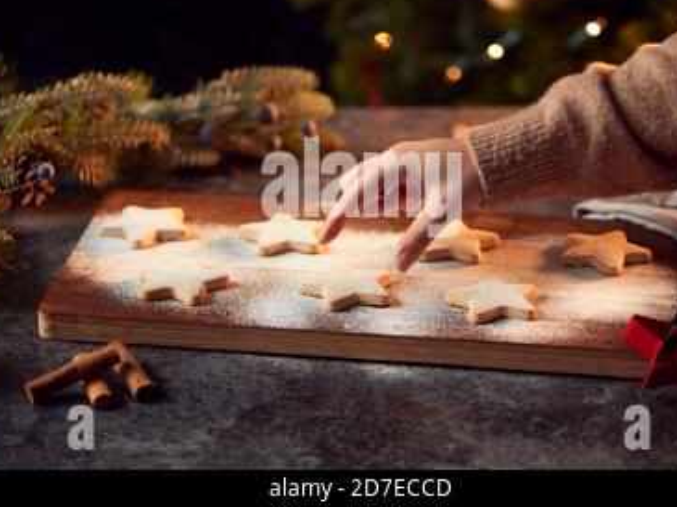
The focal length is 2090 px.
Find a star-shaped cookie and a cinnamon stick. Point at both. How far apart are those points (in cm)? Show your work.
Star-shaped cookie: pixel (349, 288), depth: about 159.6 cm
Cinnamon stick: pixel (71, 374), depth: about 149.7 cm
Difference in the image plane: about 20.7 cm
Depth difference = 159.6 - 149.7 = 9.9 cm
Total distance = sqrt(difference in the image plane^2 + depth difference^2) = sqrt(20.7^2 + 9.9^2) = 22.9 cm
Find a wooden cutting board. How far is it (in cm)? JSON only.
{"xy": [362, 329], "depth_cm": 155.1}
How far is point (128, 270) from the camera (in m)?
1.656
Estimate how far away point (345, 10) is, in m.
2.822
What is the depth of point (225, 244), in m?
1.714
